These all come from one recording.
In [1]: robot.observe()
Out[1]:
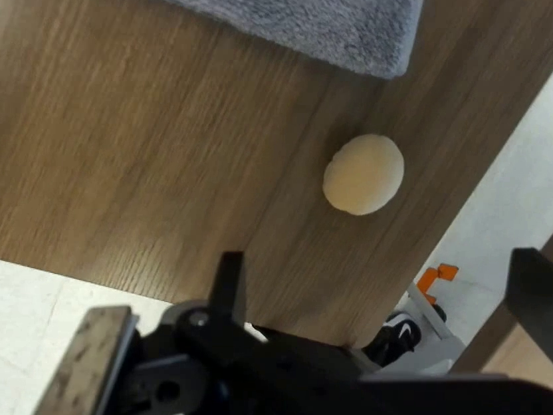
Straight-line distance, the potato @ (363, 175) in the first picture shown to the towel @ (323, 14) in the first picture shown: 96 millimetres.
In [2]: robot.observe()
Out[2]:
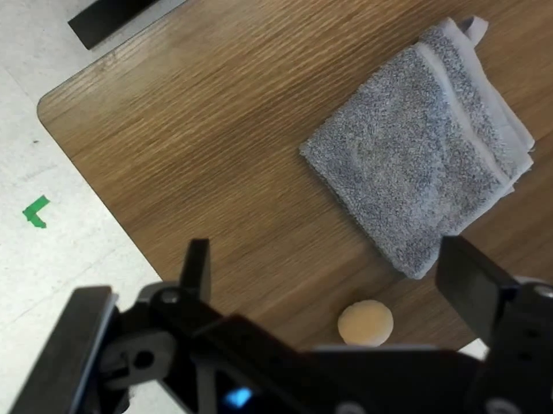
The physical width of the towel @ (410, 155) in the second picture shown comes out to 171 millimetres.
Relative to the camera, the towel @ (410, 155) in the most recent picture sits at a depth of 394 millimetres.
